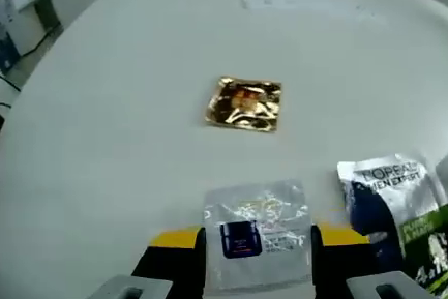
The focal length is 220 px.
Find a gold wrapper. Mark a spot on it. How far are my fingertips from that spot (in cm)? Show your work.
Where the fingertips would meet: at (246, 218), depth: about 12.4 cm
Gold wrapper: at (246, 105), depth: about 20.2 cm
Forward = object depth - fingertip depth = 20.2 - 12.4 = 7.8 cm
Right of the fingertips: about -0.2 cm
Down from the fingertips: about -7.7 cm
Distance = sqrt(forward^2 + right^2 + down^2) = sqrt(7.8^2 + (-0.2)^2 + (-7.7)^2) = 11.0 cm
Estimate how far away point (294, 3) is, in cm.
35.2
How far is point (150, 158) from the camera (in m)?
0.168
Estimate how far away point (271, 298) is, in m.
0.113
